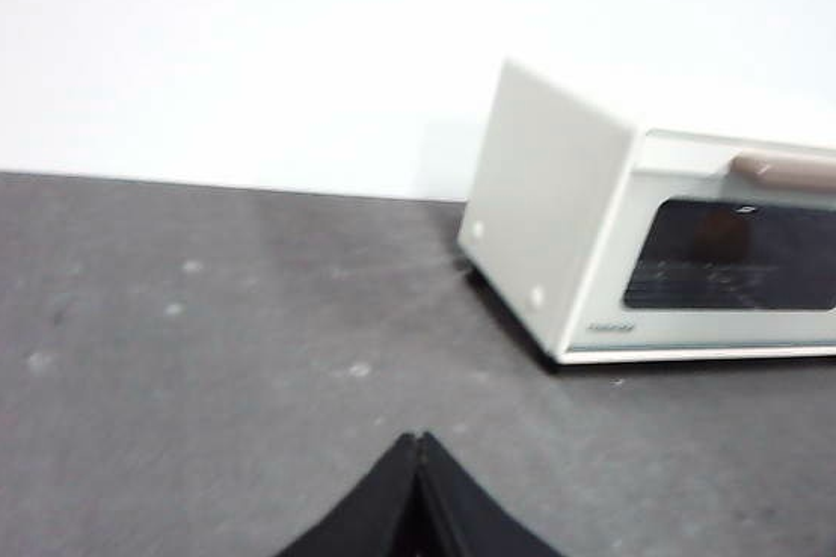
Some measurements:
find the forward offset of the handle from the fingertips along the tool axis
Give it in millimeters. Answer: 333
Figure out whether the handle lies left or right of the hand. Answer: right
